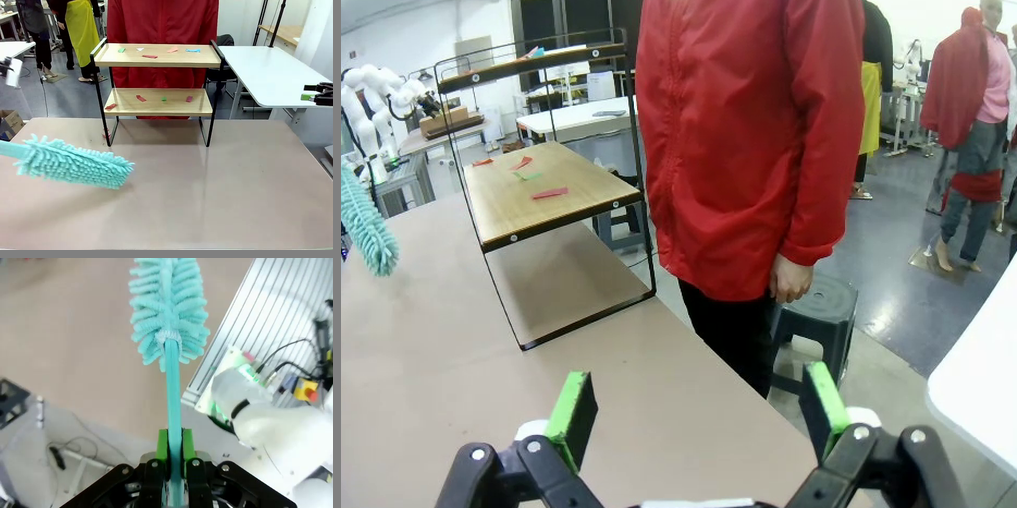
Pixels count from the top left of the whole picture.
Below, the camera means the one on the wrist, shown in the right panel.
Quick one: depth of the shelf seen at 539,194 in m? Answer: ~0.51 meters.
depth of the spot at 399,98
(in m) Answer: ~1.79 meters.
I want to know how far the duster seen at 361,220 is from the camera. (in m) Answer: ~0.56 meters.
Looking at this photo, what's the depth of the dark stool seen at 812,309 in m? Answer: ~1.20 meters.
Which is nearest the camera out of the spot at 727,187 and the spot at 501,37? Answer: The spot at 727,187.
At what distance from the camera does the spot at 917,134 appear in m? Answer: ~4.25 meters.
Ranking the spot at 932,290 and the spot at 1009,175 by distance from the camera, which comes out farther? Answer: The spot at 1009,175.
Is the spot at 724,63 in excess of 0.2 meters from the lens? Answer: Yes.
